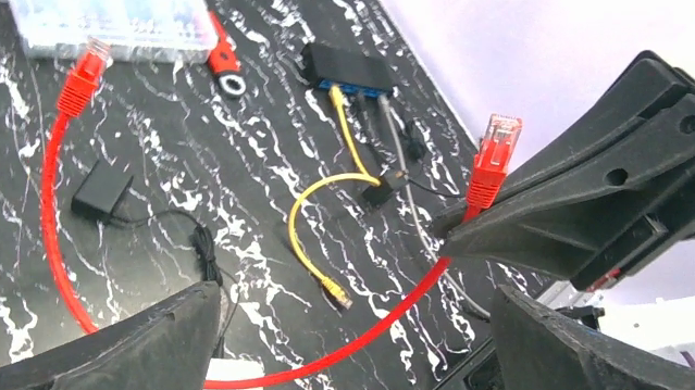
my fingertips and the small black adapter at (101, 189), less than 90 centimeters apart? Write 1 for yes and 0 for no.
1

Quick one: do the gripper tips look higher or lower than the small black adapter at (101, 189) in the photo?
lower

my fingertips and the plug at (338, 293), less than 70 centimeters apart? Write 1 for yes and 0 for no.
1

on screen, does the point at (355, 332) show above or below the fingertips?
below

